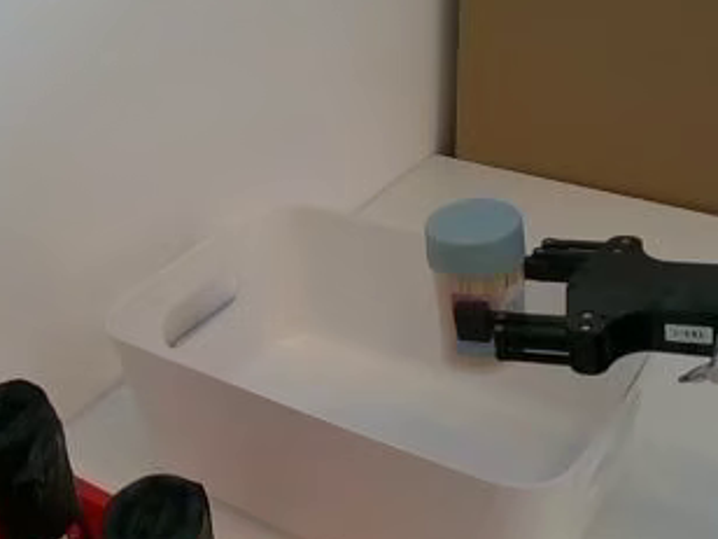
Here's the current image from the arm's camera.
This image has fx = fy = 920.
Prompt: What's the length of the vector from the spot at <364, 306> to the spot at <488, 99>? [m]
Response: Approx. 0.365 meters.

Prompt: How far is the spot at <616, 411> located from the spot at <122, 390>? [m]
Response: Approx. 0.363 meters.

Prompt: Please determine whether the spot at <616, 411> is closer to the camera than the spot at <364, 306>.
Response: Yes.

